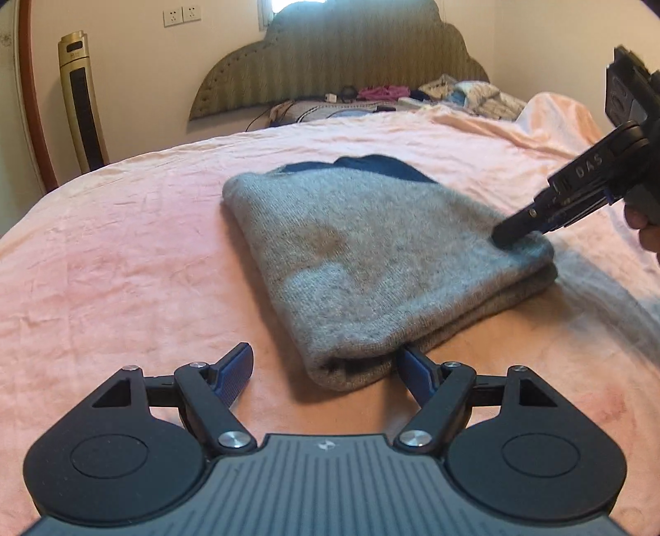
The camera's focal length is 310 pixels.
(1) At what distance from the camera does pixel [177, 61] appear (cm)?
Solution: about 99.0 cm
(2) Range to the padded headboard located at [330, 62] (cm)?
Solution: about 128.6 cm
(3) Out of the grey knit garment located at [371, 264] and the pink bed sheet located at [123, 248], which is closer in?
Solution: the grey knit garment
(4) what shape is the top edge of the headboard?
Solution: Curved and scalloped
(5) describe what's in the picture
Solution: A bedroom scene with a folded grey knit garment on a pink bed sheet, a black gripper in the foreground, a second handheld one at the right, and a headboard with a pile of fabric items in the background.
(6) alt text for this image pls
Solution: A gripper holds the edge of a folded grey garment on a pink-sheeted bed while another black gripper reaches in from the right.
